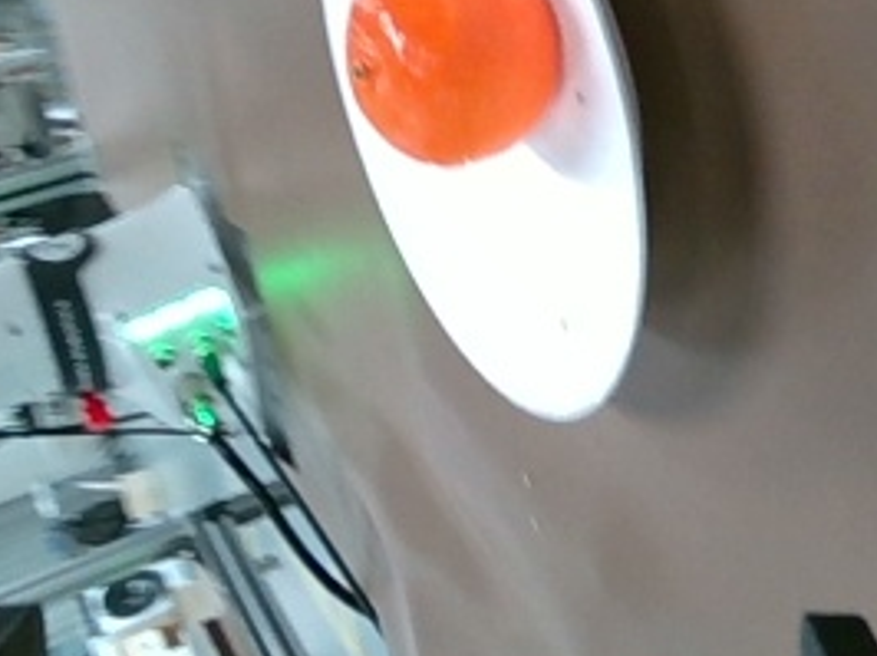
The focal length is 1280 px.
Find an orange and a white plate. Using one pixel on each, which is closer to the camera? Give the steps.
Orange: pixel (456, 41), depth: about 38.9 cm
White plate: pixel (522, 238), depth: about 45.8 cm
Comparison: 38.9 < 45.8
Answer: orange
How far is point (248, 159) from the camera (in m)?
0.85
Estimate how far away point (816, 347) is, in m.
0.34
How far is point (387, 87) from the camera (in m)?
0.40
